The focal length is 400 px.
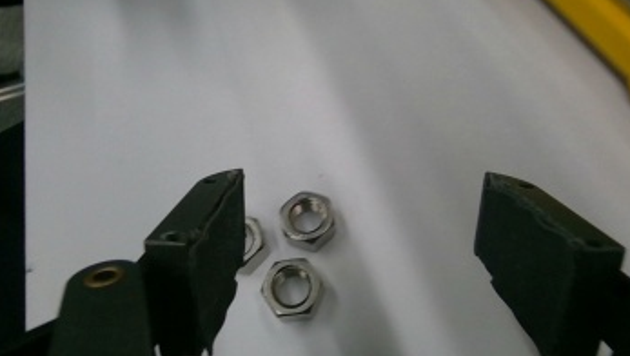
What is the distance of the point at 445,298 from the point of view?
0.505 ft

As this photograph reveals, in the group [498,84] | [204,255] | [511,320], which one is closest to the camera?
[204,255]

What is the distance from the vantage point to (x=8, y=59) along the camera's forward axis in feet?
3.730

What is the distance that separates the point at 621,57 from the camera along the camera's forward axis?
183mm

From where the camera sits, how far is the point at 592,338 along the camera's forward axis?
0.238ft

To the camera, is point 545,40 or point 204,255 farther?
point 545,40

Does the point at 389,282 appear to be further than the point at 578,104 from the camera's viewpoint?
No

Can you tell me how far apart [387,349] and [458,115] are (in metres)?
0.113

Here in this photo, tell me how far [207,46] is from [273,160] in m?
0.090

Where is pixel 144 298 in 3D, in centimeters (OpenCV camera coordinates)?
(-2.6, 1.8, 6.1)

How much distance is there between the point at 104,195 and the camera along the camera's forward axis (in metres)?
0.190

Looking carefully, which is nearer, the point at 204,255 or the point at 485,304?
the point at 204,255

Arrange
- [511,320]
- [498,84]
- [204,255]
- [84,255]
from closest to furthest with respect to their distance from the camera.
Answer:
1. [204,255]
2. [511,320]
3. [84,255]
4. [498,84]

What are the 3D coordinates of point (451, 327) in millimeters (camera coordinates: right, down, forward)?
(51, 56, 149)

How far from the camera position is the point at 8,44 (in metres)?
1.165

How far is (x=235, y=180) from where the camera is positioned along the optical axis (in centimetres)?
9.8

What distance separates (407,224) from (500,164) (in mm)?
52

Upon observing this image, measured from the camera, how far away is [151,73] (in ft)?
0.732

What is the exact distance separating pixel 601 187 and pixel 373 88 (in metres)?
0.113

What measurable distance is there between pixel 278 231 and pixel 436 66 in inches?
4.74

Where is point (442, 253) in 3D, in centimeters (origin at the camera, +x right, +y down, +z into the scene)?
(5.2, 3.1, 16.2)

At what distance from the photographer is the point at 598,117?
0.606 feet

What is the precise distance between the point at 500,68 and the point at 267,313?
0.547ft
